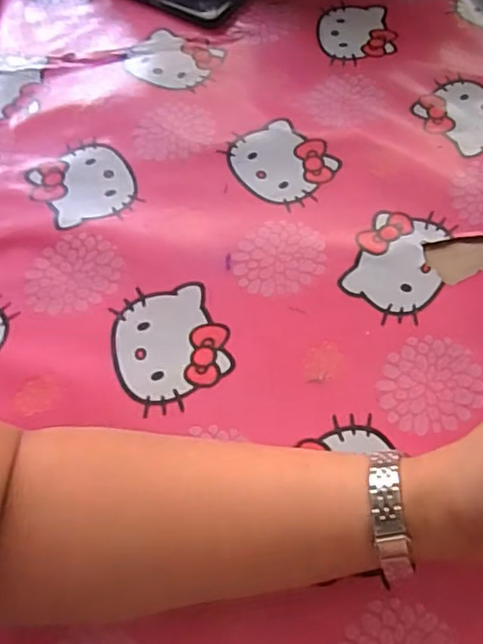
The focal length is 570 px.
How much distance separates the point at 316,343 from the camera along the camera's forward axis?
39.3cm

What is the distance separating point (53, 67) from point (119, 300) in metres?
0.256

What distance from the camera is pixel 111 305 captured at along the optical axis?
1.428ft

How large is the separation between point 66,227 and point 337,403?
24.5cm

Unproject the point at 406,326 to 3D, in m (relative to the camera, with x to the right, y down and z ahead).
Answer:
(0.115, 0.001, 0.383)

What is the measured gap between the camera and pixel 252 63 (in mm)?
505

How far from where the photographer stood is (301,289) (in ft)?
1.343

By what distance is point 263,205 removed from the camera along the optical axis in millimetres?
444

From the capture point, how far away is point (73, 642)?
359 millimetres

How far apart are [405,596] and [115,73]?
0.467 metres

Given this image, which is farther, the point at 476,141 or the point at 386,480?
the point at 476,141

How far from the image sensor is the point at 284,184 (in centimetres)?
44.7

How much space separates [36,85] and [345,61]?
275 millimetres

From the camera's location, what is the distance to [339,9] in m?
0.508

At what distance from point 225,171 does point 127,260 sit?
4.09 inches

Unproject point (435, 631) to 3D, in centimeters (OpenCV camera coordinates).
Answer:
(10.7, 16.1, 31.9)

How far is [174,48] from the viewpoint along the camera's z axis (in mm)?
518

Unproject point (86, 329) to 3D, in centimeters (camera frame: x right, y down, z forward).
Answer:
(-10.0, -0.1, 43.0)

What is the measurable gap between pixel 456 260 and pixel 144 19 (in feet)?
1.261
